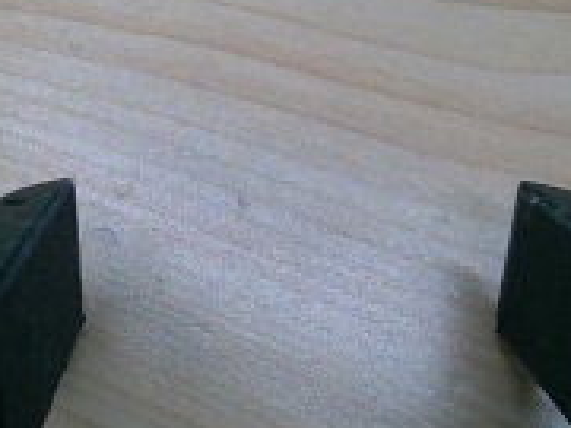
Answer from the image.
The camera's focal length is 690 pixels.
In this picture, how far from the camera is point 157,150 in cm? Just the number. 11.7
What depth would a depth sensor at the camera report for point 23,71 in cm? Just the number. 12.3
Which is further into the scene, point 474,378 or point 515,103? point 515,103
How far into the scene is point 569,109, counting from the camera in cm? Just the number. 12.7
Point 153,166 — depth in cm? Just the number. 11.6
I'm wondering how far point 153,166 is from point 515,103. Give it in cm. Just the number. 6.6
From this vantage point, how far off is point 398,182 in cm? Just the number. 11.8
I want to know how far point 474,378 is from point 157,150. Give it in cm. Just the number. 6.2
